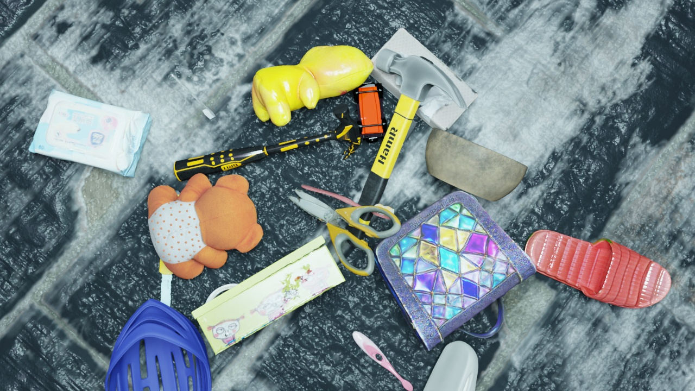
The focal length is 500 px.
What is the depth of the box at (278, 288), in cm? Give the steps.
Opposite edges: (203, 333), (333, 258)
Real span ~ 23.4 cm
Span in the image = sqrt((333 - 203)**2 + (333 - 258)**2) = 150 px
Distance = focal length * real span / span in the image = 500 * 23.4 / 150 = 78.0 cm
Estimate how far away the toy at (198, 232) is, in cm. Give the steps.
Opposite edges: (151, 239), (255, 206)
Real span ~ 17.8 cm
Span in the image = sqrt((255 - 151)**2 + (239 - 206)**2) = 109 px
Distance = focal length * real span / span in the image = 500 * 17.8 / 109 = 81.7 cm
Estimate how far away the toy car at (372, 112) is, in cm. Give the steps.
Opposite edges: (367, 82), (373, 142)
Real span ~ 10.3 cm
Span in the image = sqrt((373 - 367)**2 + (142 - 82)**2) = 60 px
Distance = focal length * real span / span in the image = 500 * 10.3 / 60 = 85.8 cm
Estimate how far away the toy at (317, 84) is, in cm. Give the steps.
Opposite edges: (253, 108), (361, 51)
Real span ~ 20.0 cm
Span in the image = sqrt((361 - 253)**2 + (108 - 51)**2) = 122 px
Distance = focal length * real span / span in the image = 500 * 20.0 / 122 = 82.0 cm
